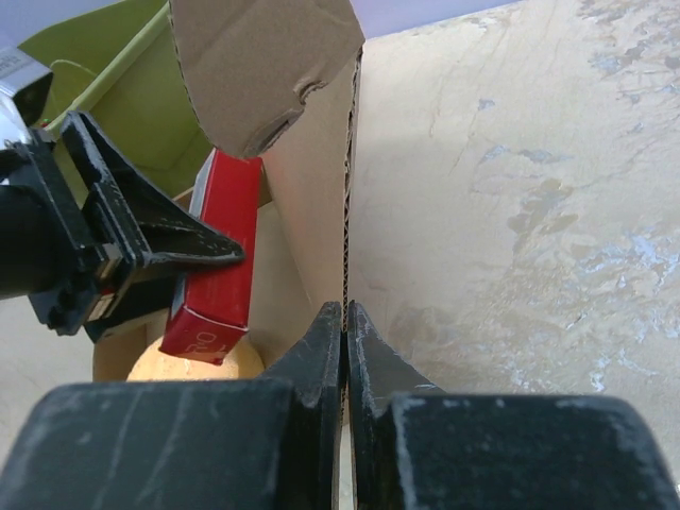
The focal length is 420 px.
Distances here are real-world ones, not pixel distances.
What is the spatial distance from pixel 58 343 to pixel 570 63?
1.993 feet

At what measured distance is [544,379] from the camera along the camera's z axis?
255 millimetres

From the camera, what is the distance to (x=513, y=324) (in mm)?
281

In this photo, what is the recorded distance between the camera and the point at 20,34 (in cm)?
70.9

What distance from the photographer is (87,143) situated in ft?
0.73

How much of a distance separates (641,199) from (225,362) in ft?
1.05

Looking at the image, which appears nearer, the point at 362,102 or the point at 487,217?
the point at 487,217

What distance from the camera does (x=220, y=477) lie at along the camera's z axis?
29 millimetres

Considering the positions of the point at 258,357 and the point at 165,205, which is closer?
the point at 165,205

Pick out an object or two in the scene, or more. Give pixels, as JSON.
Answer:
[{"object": "thin card", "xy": [344, 311]}]

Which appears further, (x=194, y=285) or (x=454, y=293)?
(x=454, y=293)

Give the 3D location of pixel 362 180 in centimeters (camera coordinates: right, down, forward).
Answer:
(1.4, -8.1, 41.7)

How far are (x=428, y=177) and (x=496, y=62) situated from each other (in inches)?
6.57

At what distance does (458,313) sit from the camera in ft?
0.99

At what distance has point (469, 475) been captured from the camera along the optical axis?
0.03m

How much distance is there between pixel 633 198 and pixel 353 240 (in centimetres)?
21.8

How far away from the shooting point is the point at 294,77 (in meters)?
0.11

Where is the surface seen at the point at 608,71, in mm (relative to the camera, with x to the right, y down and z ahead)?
(235, -171, 373)
